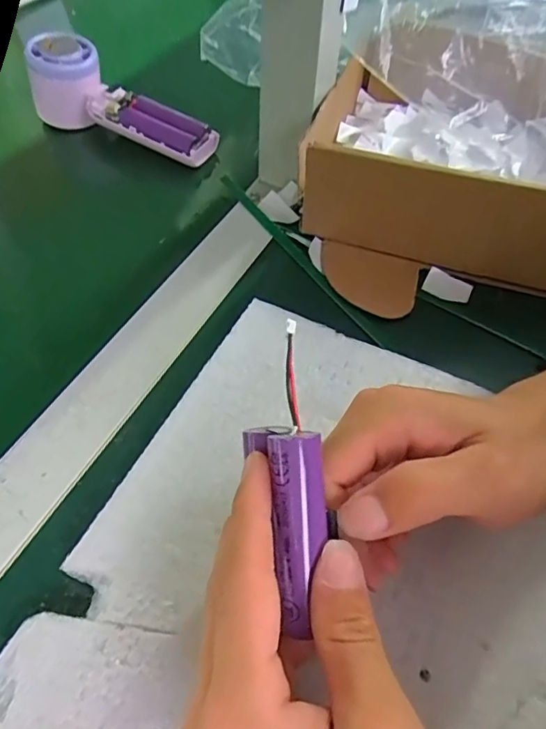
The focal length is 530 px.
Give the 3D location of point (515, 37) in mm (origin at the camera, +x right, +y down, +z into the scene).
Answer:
(164, -220, 361)

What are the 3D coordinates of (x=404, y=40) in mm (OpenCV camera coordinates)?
(91, -224, 371)

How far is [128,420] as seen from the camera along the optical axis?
282 mm

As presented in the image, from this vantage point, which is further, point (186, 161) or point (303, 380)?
point (186, 161)

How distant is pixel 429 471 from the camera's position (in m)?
0.179

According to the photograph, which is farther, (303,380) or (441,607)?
(303,380)

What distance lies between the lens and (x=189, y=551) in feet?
0.764

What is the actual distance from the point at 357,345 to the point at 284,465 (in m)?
0.145

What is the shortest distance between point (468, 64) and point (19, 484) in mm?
390

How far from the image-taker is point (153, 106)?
43.0 cm

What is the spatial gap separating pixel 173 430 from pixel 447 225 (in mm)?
207

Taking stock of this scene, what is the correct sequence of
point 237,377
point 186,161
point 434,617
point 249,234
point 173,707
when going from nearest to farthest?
1. point 173,707
2. point 434,617
3. point 237,377
4. point 249,234
5. point 186,161

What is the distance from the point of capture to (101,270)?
747 mm

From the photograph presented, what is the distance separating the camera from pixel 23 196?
2.216 ft

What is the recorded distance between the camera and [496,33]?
1.180 ft

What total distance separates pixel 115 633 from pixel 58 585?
0.124 ft

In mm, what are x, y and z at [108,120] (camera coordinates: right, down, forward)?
(-132, -196, 431)

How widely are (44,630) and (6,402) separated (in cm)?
68.3

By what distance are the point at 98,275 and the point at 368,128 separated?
46.9 centimetres

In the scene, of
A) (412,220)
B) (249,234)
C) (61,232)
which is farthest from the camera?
(61,232)

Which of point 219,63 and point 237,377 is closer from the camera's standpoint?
point 237,377

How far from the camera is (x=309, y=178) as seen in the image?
0.336 meters

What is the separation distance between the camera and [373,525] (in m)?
0.180
